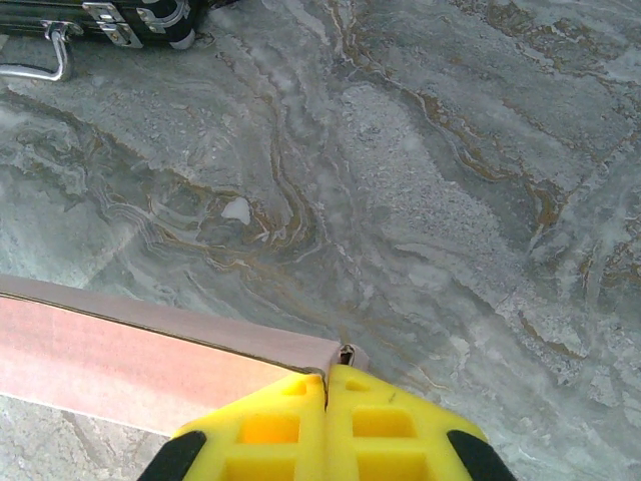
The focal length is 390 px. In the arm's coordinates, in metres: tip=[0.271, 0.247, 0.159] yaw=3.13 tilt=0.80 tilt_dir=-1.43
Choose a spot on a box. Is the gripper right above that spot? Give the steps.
Box: at (120, 351)
Going straight down, the gripper lands at: (364, 385)
Offset right in the picture ≈ -0.062 m
Offset up in the picture ≈ 0.011 m
Picture right, in the arm's axes = (cos(yaw), sin(yaw)) = (cos(3.13), sin(3.13)) = (-1.000, 0.012)
Picture up, in the arm's axes = (-sin(yaw), cos(yaw)) = (-0.012, -1.000)
Move = offset right * picture right + offset up * picture up = -0.062 * (-1.000, 0.012) + 0.011 * (-0.012, -1.000) = (0.062, -0.012) m
Target = tip + move = (0.271, 0.247) + (0.062, -0.012) = (0.333, 0.235) m
Length of the move = sqrt(0.062^2 + (-0.012)^2) = 0.063 m
Lined up (within 0.02 m)? 0.063 >= 0.02, so no
